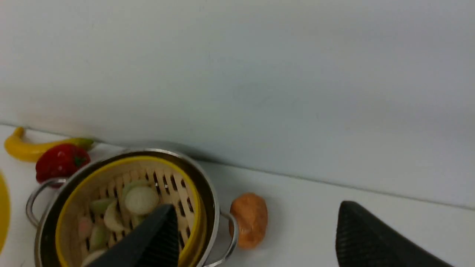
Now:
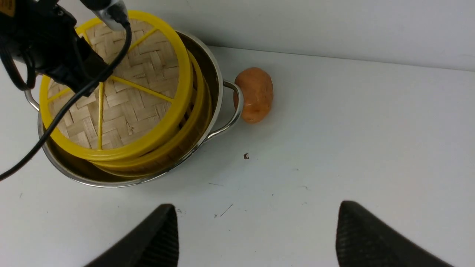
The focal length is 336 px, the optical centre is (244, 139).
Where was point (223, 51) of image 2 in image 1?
[219, 170]
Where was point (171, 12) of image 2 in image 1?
[173, 135]
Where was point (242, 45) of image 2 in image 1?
[238, 163]
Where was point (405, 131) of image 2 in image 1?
out of view
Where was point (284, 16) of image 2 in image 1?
[279, 147]
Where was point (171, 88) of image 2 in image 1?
hidden
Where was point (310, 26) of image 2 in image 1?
[302, 156]
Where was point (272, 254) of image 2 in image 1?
out of view
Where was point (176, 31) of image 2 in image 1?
[177, 156]
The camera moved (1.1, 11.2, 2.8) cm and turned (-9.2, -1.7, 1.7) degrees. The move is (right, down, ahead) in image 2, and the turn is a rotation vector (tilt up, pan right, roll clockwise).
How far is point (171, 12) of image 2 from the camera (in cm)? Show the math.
Same point in image 1: (173, 135)
Lens distortion: small
Corrected for the turn = (173, 135) rotated by (9.2, 1.7, -1.7) degrees = (182, 83)
Disparity in y = 83 − 12 = 71 px
Pixels from centre = 83 − 139 = -56 px
Depth = (focal length × move down − pixels from centre × move ahead) / disparity = (336 × 11.2 − (-56) × 2.8) / 71 = (3763.2 − (-156.8)) / 71 = 3920 / 71 = 55.2 cm
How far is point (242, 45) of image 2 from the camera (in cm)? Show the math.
Same point in image 1: (238, 163)
Lens distortion: small
Corrected for the turn = (238, 163) rotated by (9.2, 1.7, -1.7) degrees = (248, 109)
Disparity in y = 109 − 45 = 64 px
Pixels from centre = 109 − 139 = -30 px
Depth = (focal length × move down − pixels from centre × move ahead) / disparity = (336 × 11.2 − (-30) × 2.8) / 64 = (3763.2 − (-84)) / 64 = 3847.2 / 64 = 60.1 cm
